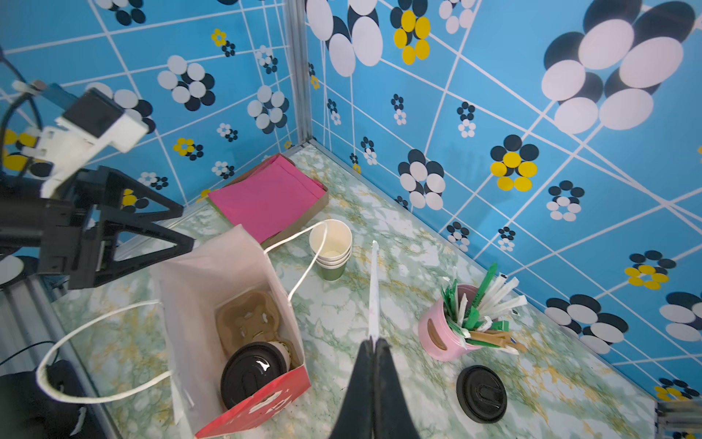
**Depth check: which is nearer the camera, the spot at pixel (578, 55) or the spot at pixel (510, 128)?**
The spot at pixel (578, 55).

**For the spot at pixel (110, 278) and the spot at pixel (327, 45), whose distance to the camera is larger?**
The spot at pixel (327, 45).

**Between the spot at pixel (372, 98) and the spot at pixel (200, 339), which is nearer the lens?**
The spot at pixel (200, 339).

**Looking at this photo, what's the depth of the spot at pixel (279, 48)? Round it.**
0.69 meters.

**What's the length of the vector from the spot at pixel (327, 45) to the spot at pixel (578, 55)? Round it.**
0.55 meters.

